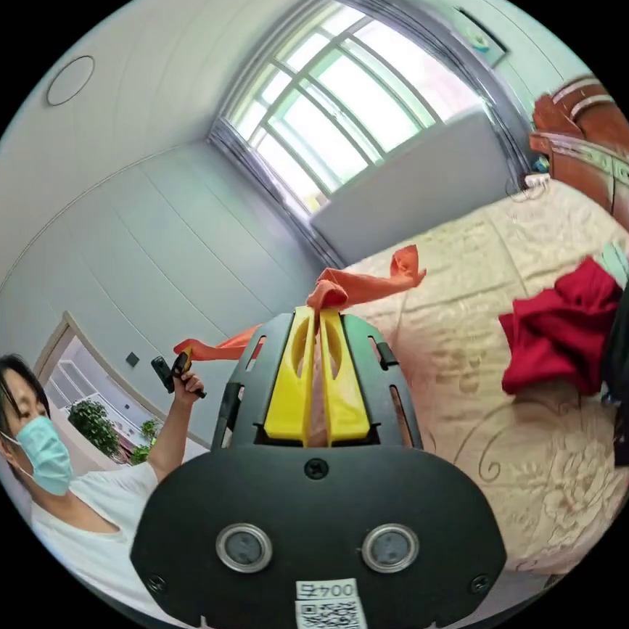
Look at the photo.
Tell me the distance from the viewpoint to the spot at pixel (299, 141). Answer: About 2.14 meters
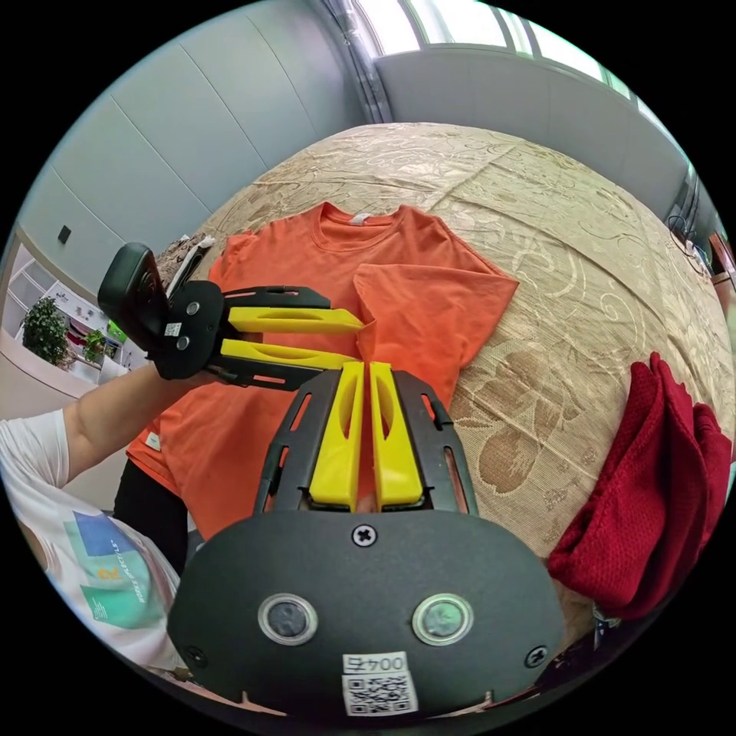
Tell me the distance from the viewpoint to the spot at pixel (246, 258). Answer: About 0.47 meters
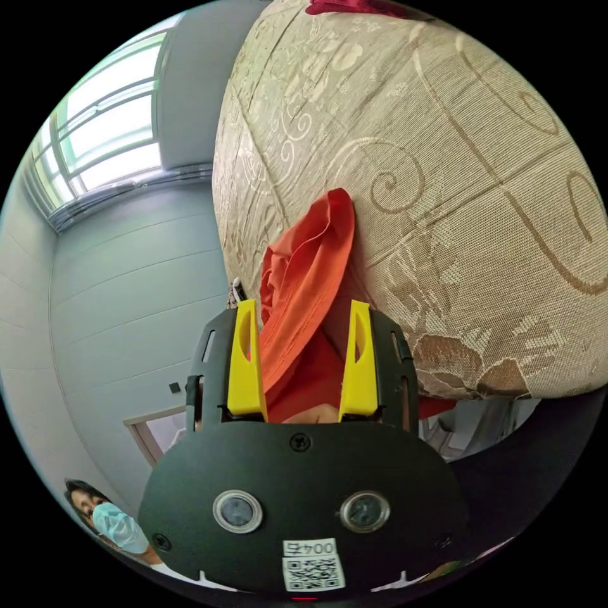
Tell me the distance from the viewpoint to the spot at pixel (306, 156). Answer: About 0.25 meters
